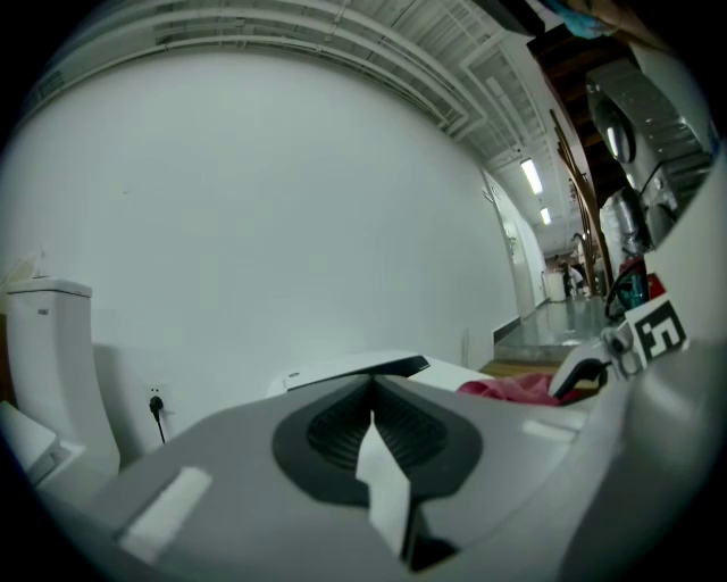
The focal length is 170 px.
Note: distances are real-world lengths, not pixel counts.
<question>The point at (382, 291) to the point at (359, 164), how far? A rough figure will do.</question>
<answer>59 cm</answer>
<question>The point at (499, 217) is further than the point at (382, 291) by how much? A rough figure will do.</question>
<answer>109 cm</answer>
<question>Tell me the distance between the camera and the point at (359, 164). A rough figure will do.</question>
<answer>68 cm</answer>
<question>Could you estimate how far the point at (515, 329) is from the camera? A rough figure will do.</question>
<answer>142 cm</answer>
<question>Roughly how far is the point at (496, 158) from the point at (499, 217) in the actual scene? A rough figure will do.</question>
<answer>124 cm</answer>
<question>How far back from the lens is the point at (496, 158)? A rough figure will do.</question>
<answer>189 cm</answer>
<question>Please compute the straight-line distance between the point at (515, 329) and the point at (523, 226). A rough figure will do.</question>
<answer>272 cm</answer>
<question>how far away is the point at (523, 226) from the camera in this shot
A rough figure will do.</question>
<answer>270 cm</answer>
